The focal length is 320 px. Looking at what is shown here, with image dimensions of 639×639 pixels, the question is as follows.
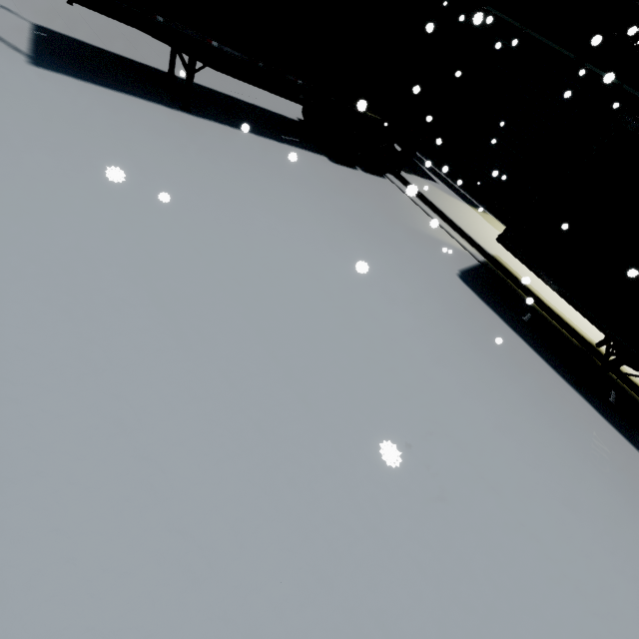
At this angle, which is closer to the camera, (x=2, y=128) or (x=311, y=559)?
(x=311, y=559)

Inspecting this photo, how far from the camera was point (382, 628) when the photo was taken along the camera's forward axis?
263cm

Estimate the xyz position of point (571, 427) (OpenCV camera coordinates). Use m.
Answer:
(4.66, 2.00, 5.90)

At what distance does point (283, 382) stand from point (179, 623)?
211 cm

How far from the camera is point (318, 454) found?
11.0 ft

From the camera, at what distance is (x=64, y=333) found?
9.79 feet

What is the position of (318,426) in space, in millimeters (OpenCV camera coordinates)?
(-17, 1195, 3557)

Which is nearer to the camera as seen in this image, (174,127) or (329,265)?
(329,265)

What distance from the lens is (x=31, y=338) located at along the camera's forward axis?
112 inches

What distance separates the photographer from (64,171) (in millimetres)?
4344

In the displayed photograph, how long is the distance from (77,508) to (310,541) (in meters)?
1.82

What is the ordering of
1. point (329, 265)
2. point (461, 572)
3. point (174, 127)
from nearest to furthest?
point (461, 572), point (329, 265), point (174, 127)

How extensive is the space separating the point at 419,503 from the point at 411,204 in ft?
29.3

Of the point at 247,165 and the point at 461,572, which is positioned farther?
the point at 247,165

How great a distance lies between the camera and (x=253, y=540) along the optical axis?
262cm

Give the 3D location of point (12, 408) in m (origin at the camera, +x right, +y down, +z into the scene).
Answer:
(-2.37, 0.69, 2.46)

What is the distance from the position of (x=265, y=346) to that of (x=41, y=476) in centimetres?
225

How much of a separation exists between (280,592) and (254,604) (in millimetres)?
208

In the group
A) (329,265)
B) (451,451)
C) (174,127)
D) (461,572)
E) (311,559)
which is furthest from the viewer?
(174,127)

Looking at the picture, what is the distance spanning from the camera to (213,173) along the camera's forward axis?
600 centimetres

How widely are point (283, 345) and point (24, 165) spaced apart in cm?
403

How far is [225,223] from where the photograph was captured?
204 inches

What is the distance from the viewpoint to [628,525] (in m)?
4.84
